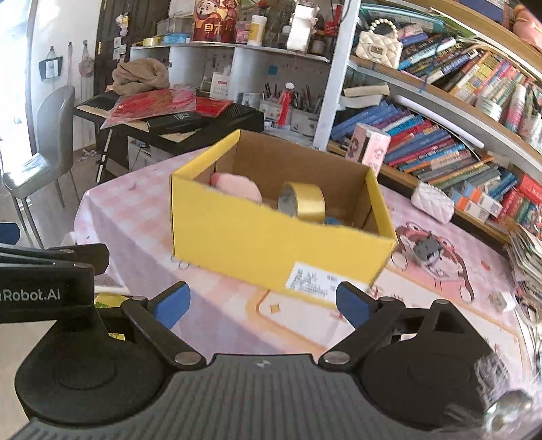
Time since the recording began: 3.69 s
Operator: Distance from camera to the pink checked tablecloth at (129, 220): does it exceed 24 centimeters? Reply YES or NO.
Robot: YES
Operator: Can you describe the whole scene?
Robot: A cluttered room is seen from behind black gripper fingers, with a large open box resting on a cloth-covered table. Shelves packed with books stand on the right, and another shelf unit with jars and containers is at the back. A grey chair sits on the left near a dark surface with red items on it.
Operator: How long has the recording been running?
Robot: 3.69 seconds
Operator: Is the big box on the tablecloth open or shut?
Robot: It is open at the top.
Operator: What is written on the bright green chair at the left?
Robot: The chair at the left is grey, not bright green, and no writing can be seen on it.
